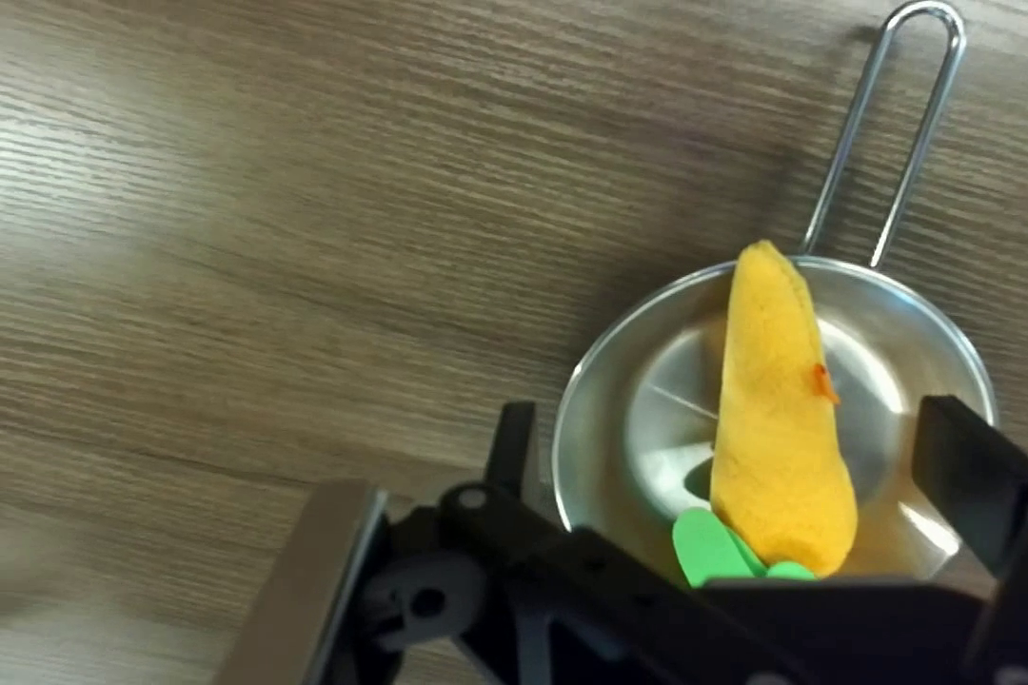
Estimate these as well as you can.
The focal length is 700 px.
Which is closer to where the photo was taken from, the pan or the carrot plush toy?
Options: the carrot plush toy | the pan
=> the carrot plush toy
With the gripper opened to 6.8 centimeters, will the carrot plush toy fit between the fingers?
Options: No | Yes
=> Yes
What is the Euclidean distance between the pan near [608, 404] and the carrot plush toy near [779, 419]?
Options: 5.9 centimeters | 3.9 centimeters | 8.9 centimeters
=> 5.9 centimeters
Let me know the length of the carrot plush toy.
Options: 14.3 centimeters | 9.3 centimeters
=> 9.3 centimeters
